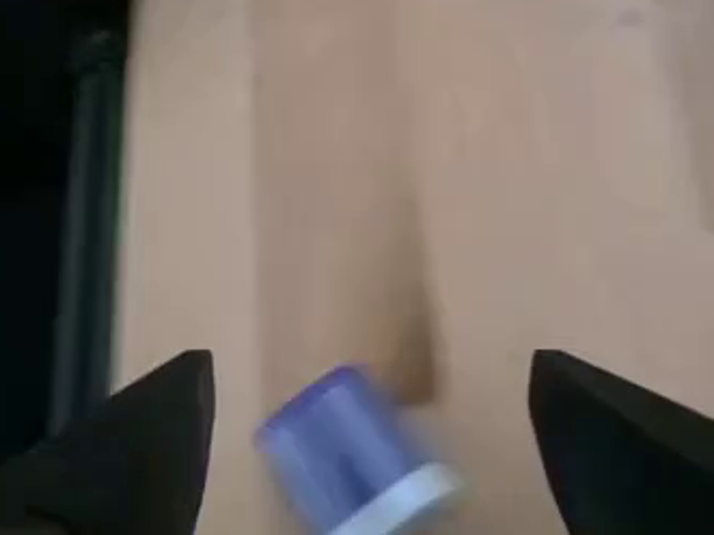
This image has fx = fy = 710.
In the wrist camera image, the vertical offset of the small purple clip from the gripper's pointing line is 1.5 in down.
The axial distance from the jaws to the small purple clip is 1.1 in.
